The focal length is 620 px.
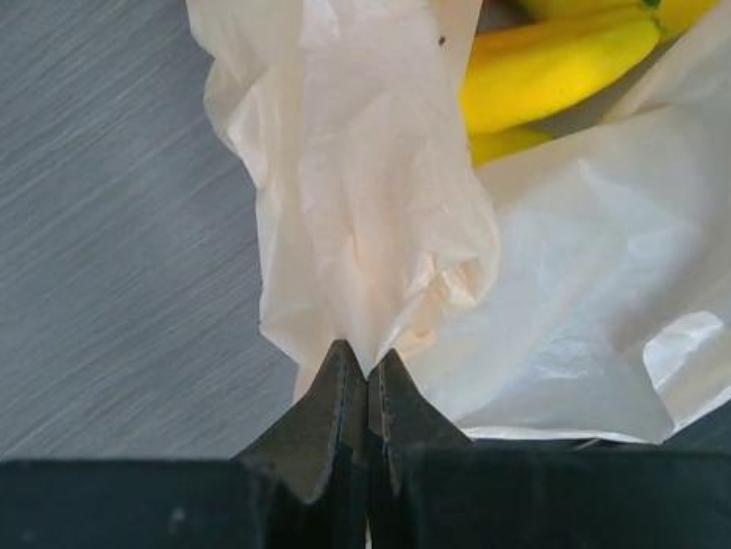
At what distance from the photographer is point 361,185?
0.14 m

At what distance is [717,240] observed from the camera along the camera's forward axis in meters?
0.23

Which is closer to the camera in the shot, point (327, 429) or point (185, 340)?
point (327, 429)

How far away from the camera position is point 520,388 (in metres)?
0.23

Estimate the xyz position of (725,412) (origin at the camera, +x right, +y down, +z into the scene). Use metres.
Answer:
(0.191, 0.073, 0.318)

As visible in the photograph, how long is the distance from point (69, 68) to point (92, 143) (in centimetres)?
4.2

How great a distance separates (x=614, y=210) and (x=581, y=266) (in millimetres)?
25

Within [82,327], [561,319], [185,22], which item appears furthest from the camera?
[82,327]

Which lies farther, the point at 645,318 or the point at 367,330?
the point at 645,318

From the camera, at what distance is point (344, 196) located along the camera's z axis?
141 mm

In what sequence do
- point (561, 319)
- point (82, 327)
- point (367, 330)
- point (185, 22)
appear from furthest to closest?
point (82, 327) > point (185, 22) > point (561, 319) > point (367, 330)

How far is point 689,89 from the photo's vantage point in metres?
0.25

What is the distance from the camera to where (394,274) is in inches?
5.32

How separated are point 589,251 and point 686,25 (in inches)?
4.61

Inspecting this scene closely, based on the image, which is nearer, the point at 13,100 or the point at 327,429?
the point at 327,429

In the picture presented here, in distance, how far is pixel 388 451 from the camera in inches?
3.26

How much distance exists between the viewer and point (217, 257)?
34.5 centimetres

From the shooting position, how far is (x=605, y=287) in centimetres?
23.5

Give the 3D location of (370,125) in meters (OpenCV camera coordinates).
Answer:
(0.001, -0.036, 0.148)

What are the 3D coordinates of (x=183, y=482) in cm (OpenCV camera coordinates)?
(-1.0, 1.1, 3.4)

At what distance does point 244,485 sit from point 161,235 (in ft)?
1.09

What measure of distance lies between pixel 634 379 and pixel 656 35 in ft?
0.42
